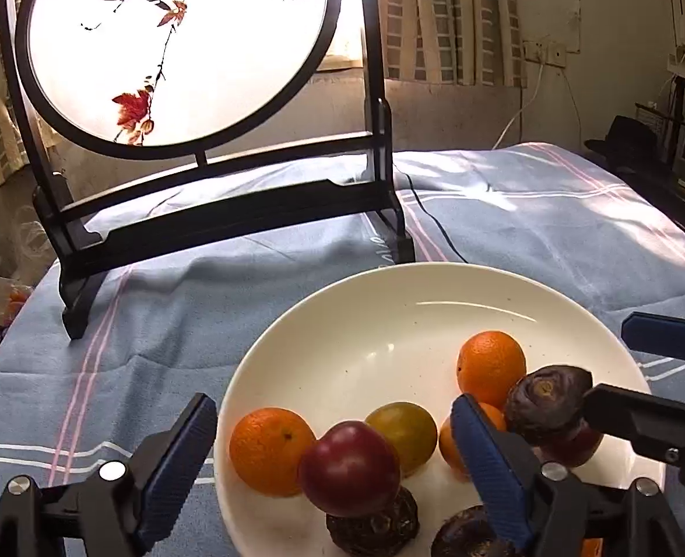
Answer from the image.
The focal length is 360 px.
Q1. How far away from the viewer does the spot at pixel column 392, row 395 sit?
[1] 16.8 in
[2] 34.3 in
[3] 8.2 in
A1. 3

Q2. The spot at pixel column 486, row 67 is how far from the camera?
[1] 50.8 in
[2] 29.9 in
A2. 2

Q3. Please compute the straight-line distance between the spot at pixel column 522, row 123 and the spot at pixel column 49, row 399.
[1] 49.8 in
[2] 23.7 in
A3. 1

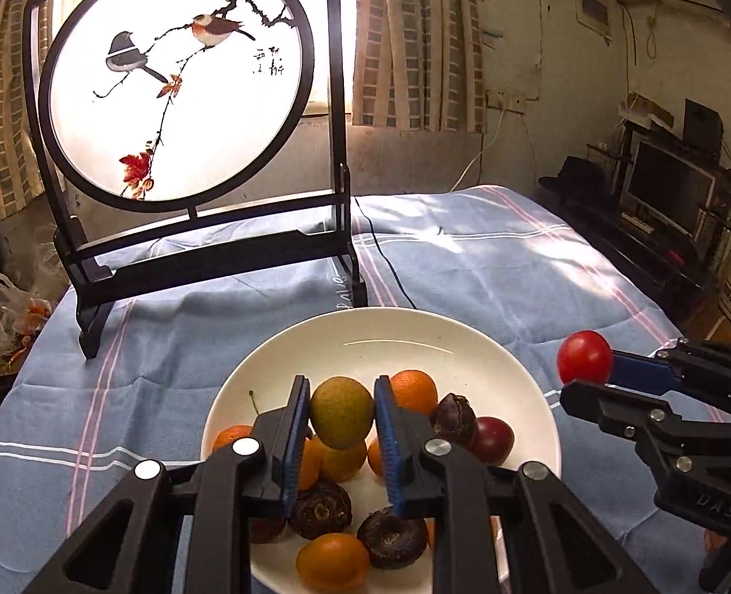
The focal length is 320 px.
Q4. How far away from the viewer does the spot at pixel column 193, row 317 sit?
[1] 6.3 in
[2] 9.0 in
[3] 4.4 in
[4] 12.9 in
A4. 4

Q5. The spot at pixel column 366, row 77 is how far from the camera?
[1] 53.2 in
[2] 29.2 in
A5. 2

Q6. Please compute the straight-line distance between the spot at pixel column 386, row 69 and the spot at pixel column 338, row 582.
[1] 18.6 in
[2] 26.9 in
[3] 38.8 in
A6. 3

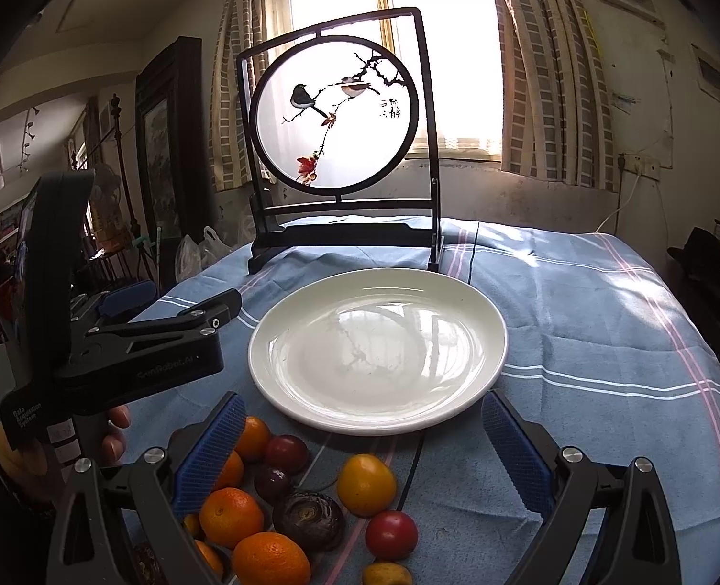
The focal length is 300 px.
Q7. How far away from the viewer does the spot at pixel column 193, row 149 sit?
[1] 28.2 in
[2] 50.5 in
[3] 90.4 in
A7. 2

Q8. The spot at pixel column 318, row 400 is how far from the camera?
[1] 18.4 in
[2] 9.4 in
A8. 2

Q9. Please compute the straight-line distance between the spot at pixel column 517, row 458 and the spot at pixel column 193, row 149.
[1] 69.0 in
[2] 35.7 in
A9. 1

